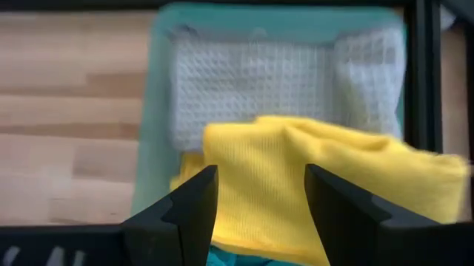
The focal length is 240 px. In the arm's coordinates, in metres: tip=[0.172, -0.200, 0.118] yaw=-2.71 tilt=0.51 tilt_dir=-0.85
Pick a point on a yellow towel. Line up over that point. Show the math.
Yellow towel: at (272, 185)
Where the gripper would land: (269, 172)
Offset right in the image ≈ 0.002 m
Offset up in the image ≈ -0.008 m
Image right, in the arm's axes = (cos(yaw), sin(yaw)) = (cos(-2.71), sin(-2.71)) = (-0.908, -0.418)
Image up, in the arm's axes = (-sin(yaw), cos(yaw)) = (0.418, -0.908)
Move = offset right * image right + offset up * image up = 0.002 * (-0.908, -0.418) + (-0.008) * (0.418, -0.908) = (-0.005, 0.006) m
New position = tip + move = (0.172, -0.200) + (-0.005, 0.006) = (0.167, -0.194) m
Distance to move = sqrt((-0.005)^2 + 0.006^2) = 0.008 m
Lined up before the move (within 0.02 m)? 0.008 < 0.02, so yes
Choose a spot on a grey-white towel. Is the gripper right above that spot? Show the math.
Grey-white towel: at (252, 77)
Where the gripper would land: (269, 172)
Offset right in the image ≈ -0.015 m
Offset up in the image ≈ 0.076 m
Image right, in the arm's axes = (cos(yaw), sin(yaw)) = (cos(-2.71), sin(-2.71)) = (-0.908, -0.418)
Image up, in the arm's axes = (-sin(yaw), cos(yaw)) = (0.418, -0.908)
Move = offset right * image right + offset up * image up = -0.015 * (-0.908, -0.418) + 0.076 * (0.418, -0.908) = (0.045, -0.063) m
New position = tip + move = (0.172, -0.200) + (0.045, -0.063) = (0.217, -0.263) m
Distance to move = sqrt(0.045^2 + (-0.063)^2) = 0.077 m
Lined up (within 0.02 m)? 0.077 >= 0.02, so no
